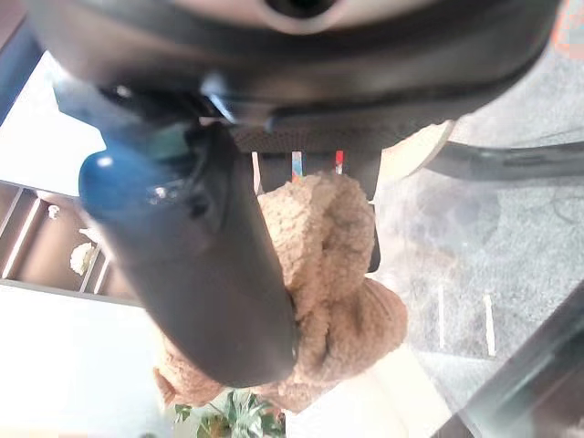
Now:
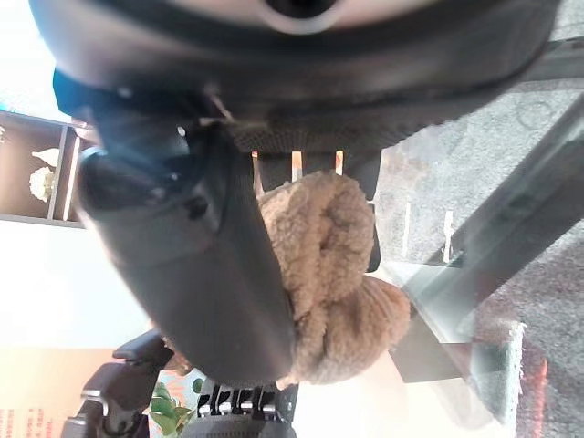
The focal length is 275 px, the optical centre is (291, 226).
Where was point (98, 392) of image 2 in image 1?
out of view
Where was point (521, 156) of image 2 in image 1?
[567, 250]
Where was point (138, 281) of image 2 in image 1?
on the gripper
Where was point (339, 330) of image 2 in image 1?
moved
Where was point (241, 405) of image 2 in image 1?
out of view
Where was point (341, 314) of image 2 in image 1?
moved
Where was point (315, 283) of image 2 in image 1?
moved
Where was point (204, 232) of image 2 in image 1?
on the gripper
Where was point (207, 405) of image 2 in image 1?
out of view
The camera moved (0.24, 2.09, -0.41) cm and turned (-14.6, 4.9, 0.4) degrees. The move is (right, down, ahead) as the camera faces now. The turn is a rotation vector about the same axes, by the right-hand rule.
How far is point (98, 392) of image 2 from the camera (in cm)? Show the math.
Same point in image 1: out of view, so can't triangulate
Estimated depth ≈ 14.7 cm
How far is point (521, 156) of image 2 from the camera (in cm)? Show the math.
Same point in image 1: (567, 250)
Lens distortion: small
Corrected for the turn = (567, 250) rotated by (14.6, -4.9, -0.4) degrees = (526, 179)
Parallax in y = 179 − 156 = 23 px
Pixels from centre = 179 − 226 = -47 px
Depth = (focal length × move down − pixels from centre × move ahead) / parallax = (275 × 2.09 − (-47) × (-0.41)) / 23 = (574.75 − 19.27) / 23 = 555.48 / 23 = 24.2 cm
